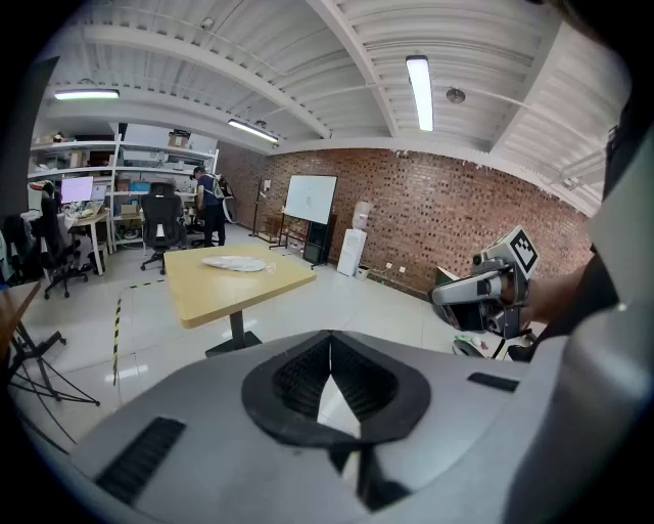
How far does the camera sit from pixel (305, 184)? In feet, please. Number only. 9.4
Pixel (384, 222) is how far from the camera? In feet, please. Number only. 8.6
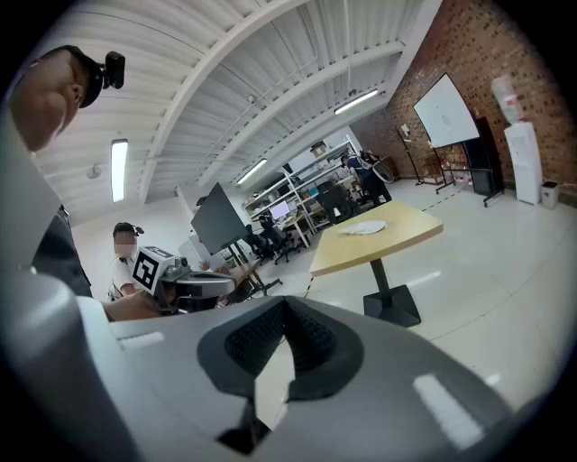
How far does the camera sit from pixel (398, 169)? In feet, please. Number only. 13.4
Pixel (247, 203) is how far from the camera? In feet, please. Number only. 14.7
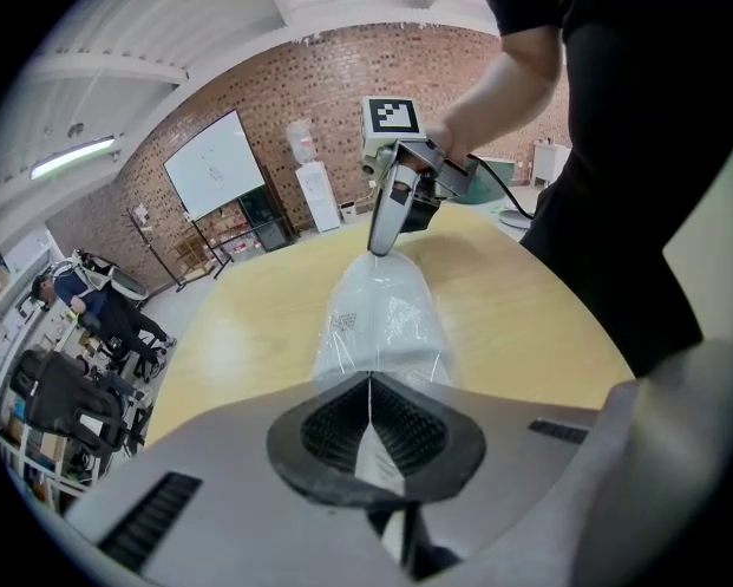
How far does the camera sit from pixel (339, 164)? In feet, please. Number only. 6.3
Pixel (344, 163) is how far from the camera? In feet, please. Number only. 6.3
